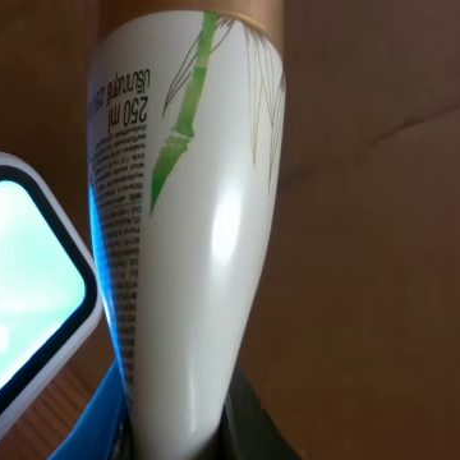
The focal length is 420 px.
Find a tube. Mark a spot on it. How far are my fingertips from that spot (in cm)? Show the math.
Where the fingertips would meet: pixel (174, 380), depth ≈ 9.5 cm
Tube: pixel (188, 83), depth ≈ 7.2 cm
Forward = object depth - fingertip depth = 7.2 - 9.5 = -2.3 cm
Right of the fingertips ≈ 0.3 cm
Down from the fingertips ≈ -6.0 cm
Straight-line distance = sqrt(forward^2 + right^2 + down^2) = sqrt((-2.3)^2 + 0.3^2 + (-6.0)^2) = 6.4 cm
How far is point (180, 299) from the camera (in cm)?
7.0
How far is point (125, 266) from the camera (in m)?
0.073
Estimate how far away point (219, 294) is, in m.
0.072
